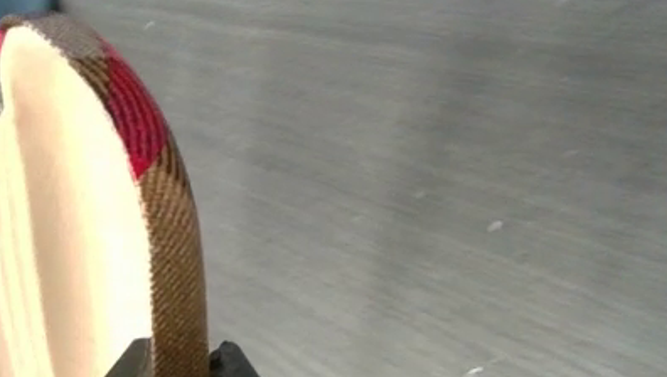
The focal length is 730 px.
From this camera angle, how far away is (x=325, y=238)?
0.331 m

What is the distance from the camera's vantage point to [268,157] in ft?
1.156

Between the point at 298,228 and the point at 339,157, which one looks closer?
the point at 339,157

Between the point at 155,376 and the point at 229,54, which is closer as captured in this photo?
the point at 155,376

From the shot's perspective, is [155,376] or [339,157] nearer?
[155,376]

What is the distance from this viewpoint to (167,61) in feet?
1.313

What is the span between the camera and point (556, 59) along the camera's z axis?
257mm

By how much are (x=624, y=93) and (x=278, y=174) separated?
15.5 centimetres

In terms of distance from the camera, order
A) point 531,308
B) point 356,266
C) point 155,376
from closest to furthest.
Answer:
1. point 155,376
2. point 531,308
3. point 356,266

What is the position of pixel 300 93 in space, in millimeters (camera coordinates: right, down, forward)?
(-16, -42, 335)

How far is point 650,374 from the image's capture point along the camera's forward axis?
0.798ft

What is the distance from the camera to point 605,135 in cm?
24.8

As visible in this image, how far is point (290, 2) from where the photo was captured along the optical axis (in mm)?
334

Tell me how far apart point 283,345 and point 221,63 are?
0.144 metres

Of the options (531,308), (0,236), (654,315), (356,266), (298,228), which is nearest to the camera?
(0,236)

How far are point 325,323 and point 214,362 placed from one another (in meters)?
0.215

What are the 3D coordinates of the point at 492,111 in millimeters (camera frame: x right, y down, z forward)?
(54, -26, 273)

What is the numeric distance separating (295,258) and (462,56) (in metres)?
0.121

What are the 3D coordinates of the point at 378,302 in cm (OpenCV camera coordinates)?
(1.8, 4.8, 31.4)

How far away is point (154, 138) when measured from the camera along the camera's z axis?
10.9 centimetres

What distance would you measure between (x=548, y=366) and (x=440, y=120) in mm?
96

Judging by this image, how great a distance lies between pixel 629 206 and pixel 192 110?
22.4cm

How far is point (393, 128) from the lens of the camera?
0.302 metres
